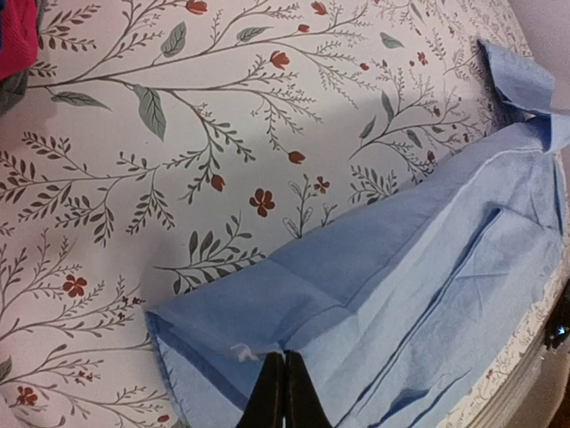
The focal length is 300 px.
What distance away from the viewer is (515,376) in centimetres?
35.2

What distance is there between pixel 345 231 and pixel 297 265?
42 millimetres

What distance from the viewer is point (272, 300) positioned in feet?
0.490

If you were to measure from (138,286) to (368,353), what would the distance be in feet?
0.566

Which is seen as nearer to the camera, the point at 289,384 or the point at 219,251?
the point at 289,384

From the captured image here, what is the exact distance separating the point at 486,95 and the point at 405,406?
1.259ft

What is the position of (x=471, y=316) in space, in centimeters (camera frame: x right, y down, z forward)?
(19.7, 11.1, 26.1)

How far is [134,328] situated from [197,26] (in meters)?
0.201

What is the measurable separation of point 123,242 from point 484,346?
0.382 metres

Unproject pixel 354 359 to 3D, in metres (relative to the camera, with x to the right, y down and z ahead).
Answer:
(0.054, 0.112, 0.206)

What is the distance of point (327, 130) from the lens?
0.215m

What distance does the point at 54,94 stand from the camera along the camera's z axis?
141 millimetres

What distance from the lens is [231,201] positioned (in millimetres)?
185

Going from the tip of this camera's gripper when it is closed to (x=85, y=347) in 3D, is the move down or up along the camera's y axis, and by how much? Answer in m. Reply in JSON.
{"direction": "down", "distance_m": 0.030}

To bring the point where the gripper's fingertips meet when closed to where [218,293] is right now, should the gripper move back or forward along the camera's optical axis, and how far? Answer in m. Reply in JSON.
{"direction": "forward", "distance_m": 0.067}

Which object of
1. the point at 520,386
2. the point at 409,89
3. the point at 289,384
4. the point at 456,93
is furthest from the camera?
the point at 520,386

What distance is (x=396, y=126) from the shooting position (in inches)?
9.64

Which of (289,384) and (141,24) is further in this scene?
(141,24)

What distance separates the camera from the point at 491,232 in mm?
280

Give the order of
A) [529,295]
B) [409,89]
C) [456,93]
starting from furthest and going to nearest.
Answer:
[529,295] → [456,93] → [409,89]

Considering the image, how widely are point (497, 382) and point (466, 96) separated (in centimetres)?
40.5

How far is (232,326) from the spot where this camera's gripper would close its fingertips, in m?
0.046

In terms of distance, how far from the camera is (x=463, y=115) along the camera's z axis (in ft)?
0.959

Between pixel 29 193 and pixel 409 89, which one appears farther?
pixel 409 89

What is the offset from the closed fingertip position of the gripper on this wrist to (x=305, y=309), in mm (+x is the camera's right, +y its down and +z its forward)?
(11, -3, 49)

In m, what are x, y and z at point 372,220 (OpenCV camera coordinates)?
(0.062, 0.007, 0.203)

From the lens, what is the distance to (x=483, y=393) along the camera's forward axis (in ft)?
1.004
